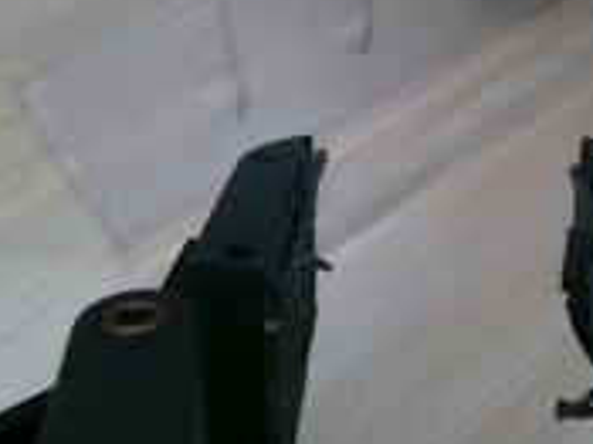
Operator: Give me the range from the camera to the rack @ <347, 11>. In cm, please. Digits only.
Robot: 18.2
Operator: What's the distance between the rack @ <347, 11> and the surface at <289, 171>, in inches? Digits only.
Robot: 3.9
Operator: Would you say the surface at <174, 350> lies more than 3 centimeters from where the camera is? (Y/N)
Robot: Y
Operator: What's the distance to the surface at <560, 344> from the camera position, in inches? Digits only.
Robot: 7.2
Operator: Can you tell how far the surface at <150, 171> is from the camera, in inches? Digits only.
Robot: 7.2
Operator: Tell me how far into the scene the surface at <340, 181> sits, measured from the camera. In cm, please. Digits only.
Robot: 21.0
